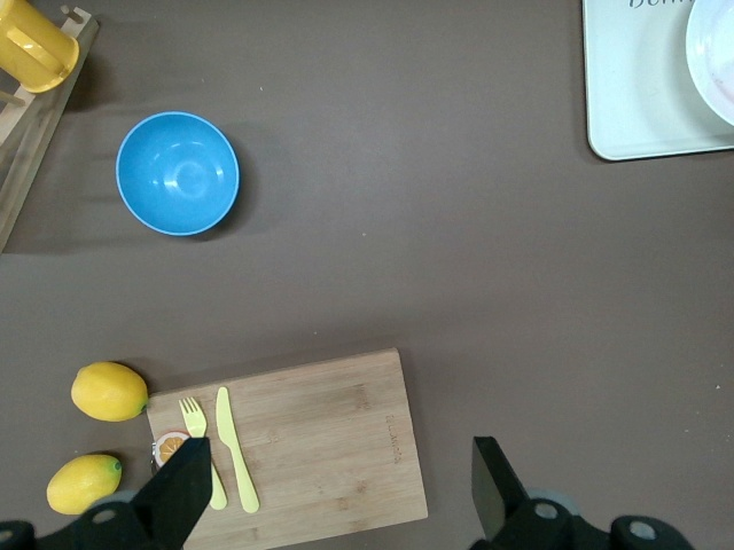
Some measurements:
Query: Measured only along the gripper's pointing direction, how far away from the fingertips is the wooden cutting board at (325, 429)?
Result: About 39.3 centimeters, forward only.
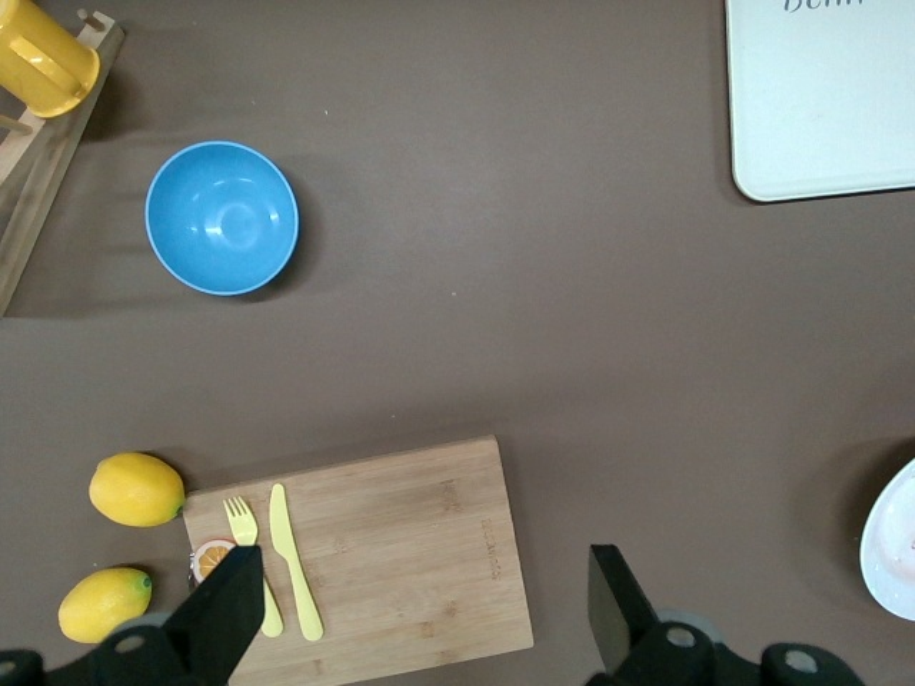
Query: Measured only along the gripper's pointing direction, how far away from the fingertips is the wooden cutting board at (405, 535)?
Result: About 39.3 centimeters, forward only.
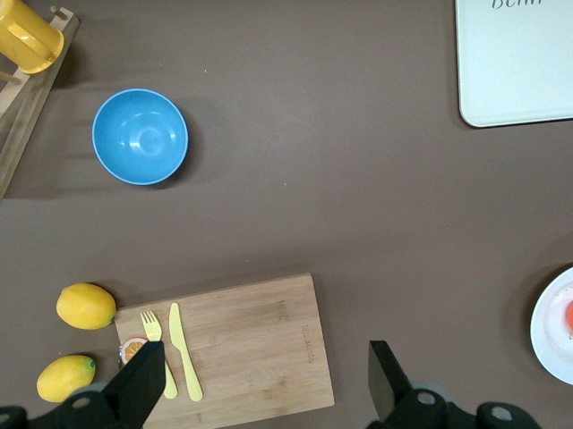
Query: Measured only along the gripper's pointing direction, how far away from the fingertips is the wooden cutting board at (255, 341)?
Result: About 39.4 centimeters, forward only.
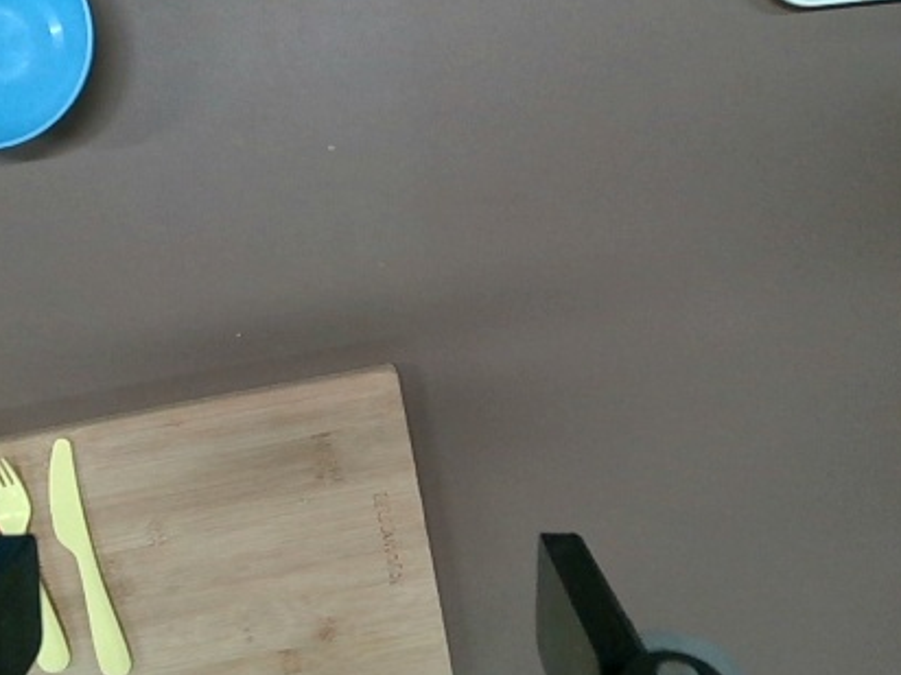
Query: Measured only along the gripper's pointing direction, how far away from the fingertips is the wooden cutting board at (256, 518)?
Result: About 39.3 centimeters, forward only.
